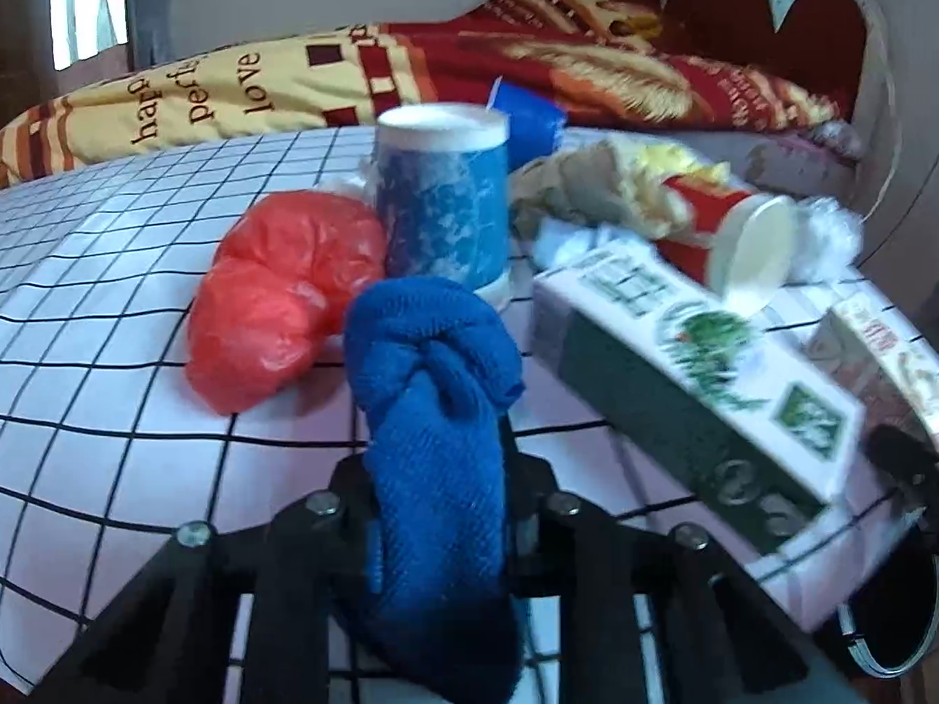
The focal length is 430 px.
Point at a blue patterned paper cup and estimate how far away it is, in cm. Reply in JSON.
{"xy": [439, 157], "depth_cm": 15.1}
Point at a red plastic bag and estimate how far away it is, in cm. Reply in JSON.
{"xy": [280, 286], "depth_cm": 13.9}
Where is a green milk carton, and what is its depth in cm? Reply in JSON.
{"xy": [735, 416], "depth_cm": 9.8}
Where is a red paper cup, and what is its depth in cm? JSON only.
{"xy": [735, 248], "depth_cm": 16.4}
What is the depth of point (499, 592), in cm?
7.1
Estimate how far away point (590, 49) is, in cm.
55.0
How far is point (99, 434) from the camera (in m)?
0.127
